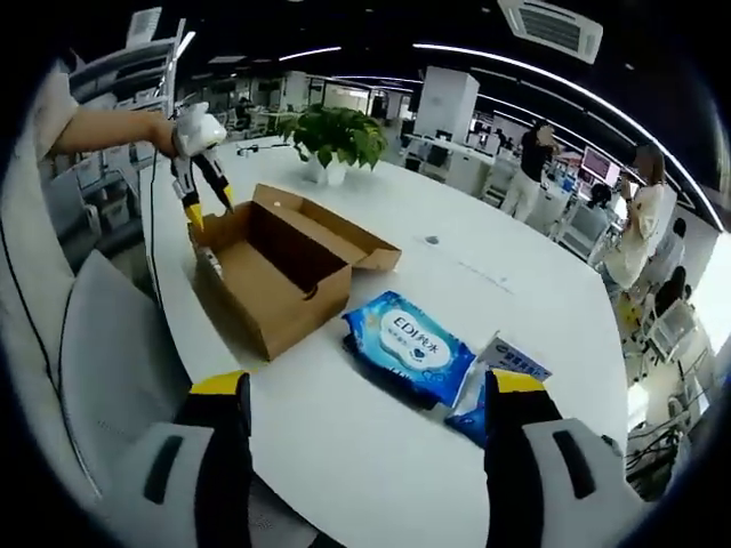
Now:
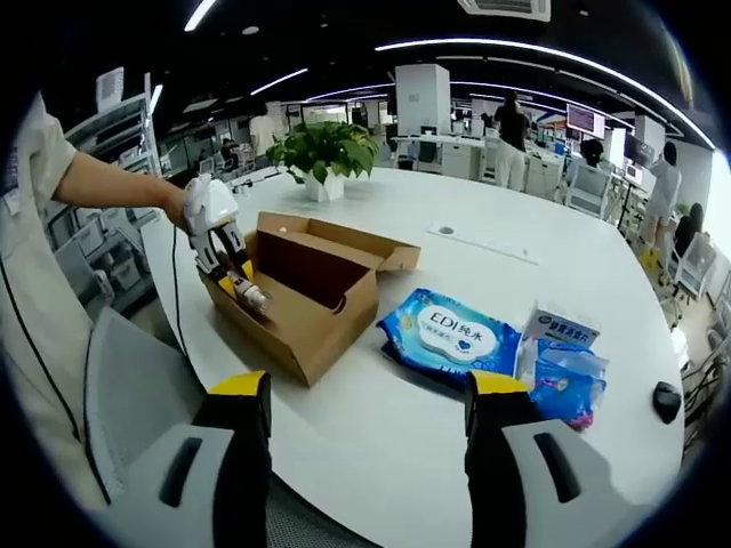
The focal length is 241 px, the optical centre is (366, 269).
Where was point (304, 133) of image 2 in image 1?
[319, 114]
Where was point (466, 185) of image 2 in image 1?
[465, 200]
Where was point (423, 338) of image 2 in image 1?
[382, 338]
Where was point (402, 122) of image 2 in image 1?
[420, 121]
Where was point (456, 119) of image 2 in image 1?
[474, 131]
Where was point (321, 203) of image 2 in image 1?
[319, 186]
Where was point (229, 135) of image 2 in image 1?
[247, 94]
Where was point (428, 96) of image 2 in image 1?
[453, 102]
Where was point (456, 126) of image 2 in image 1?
[472, 137]
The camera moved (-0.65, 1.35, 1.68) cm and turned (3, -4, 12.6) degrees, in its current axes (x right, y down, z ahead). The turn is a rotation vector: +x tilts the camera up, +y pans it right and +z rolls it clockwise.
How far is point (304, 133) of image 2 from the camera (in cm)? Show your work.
Match in image 1: (319, 114)
Lens distortion: too large to triangulate
Depth ≈ 63.2 cm
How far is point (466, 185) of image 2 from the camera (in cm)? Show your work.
Match in image 1: (465, 200)
Lens distortion: too large to triangulate
Depth ≈ 91.4 cm
